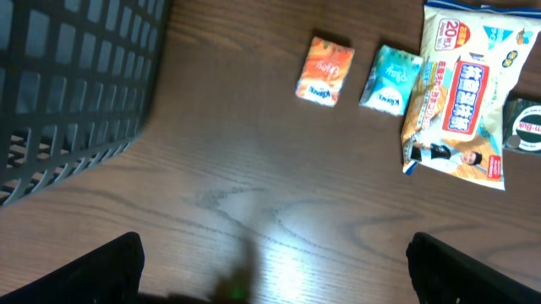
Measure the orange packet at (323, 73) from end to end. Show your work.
Actual span ≈ 7.3 cm
Edges: (314, 101), (334, 43)
Span in pixels = √((334 − 314)² + (101 − 43)²) = 61 px
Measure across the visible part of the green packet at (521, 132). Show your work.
Actual span ≈ 6.6 cm
Edges: (521, 99), (521, 152)
Span in pixels = 152 − 99 = 53 px
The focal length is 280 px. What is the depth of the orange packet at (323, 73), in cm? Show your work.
Depth = focal length × actual span / span in pixels = 280 × 7.3 / 61 = 33.5 cm
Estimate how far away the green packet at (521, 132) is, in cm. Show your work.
Depth = focal length × actual span / span in pixels = 280 × 6.6 / 53 = 34.9 cm
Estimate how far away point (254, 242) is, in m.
0.40
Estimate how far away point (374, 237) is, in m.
0.39
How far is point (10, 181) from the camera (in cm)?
17.8
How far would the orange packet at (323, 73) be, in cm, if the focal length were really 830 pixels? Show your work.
Depth = focal length × actual span / span in pixels = 830 × 7.3 / 61 = 99.3 cm
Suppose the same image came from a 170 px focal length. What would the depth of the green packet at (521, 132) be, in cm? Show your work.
Depth = focal length × actual span / span in pixels = 170 × 6.6 / 53 = 21.2 cm
